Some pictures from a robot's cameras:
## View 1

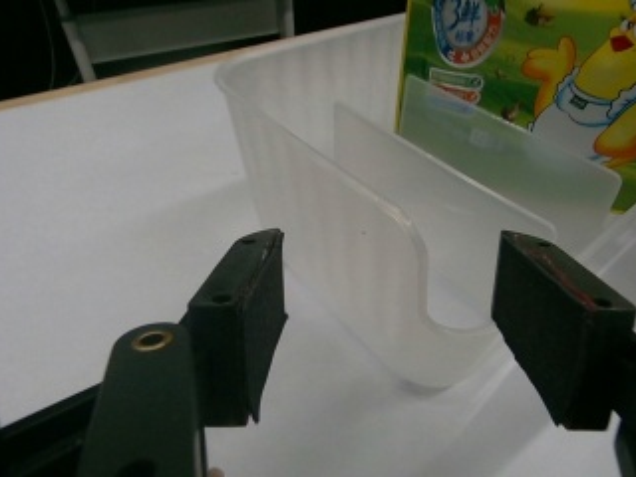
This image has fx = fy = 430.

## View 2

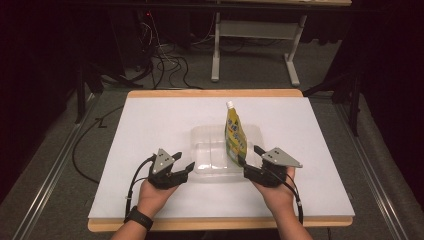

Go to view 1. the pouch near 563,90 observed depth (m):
0.20
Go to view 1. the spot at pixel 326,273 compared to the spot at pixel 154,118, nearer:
spot at pixel 326,273
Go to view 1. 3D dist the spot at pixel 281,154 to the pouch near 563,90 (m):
0.14
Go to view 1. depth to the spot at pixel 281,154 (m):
0.16
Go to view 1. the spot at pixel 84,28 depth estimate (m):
1.43
